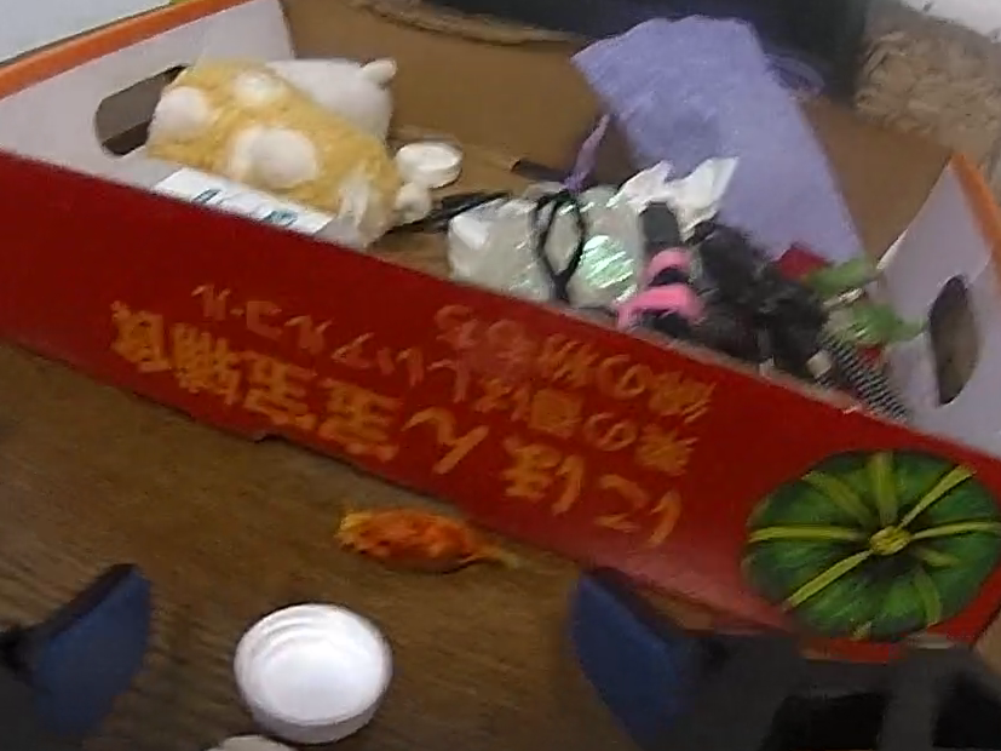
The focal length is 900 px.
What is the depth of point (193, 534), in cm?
21.7
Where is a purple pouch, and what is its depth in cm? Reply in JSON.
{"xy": [719, 114], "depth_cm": 29.4}
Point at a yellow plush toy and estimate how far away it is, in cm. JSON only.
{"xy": [271, 138], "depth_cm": 29.1}
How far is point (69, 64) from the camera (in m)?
0.302
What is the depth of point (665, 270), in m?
0.226
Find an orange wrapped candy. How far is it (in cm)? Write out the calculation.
Position in the image: (416, 538)
Edge pixels: (334, 531), (506, 549)
Size in the image = sqrt((506 - 334)^2 + (549 - 531)^2) = 173 px
True size ≈ 4.3 cm
Depth = focal length * true size / size in the image = 900 * 4.3 / 173 = 22.4 cm
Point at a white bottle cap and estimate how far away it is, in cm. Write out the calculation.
Position in the image: (314, 671)
Edge pixels: (236, 685), (393, 663)
Size in the image = sqrt((393 - 236)^2 + (685 - 663)^2) = 159 px
True size ≈ 3.2 cm
Depth = focal length * true size / size in the image = 900 * 3.2 / 159 = 18.1 cm
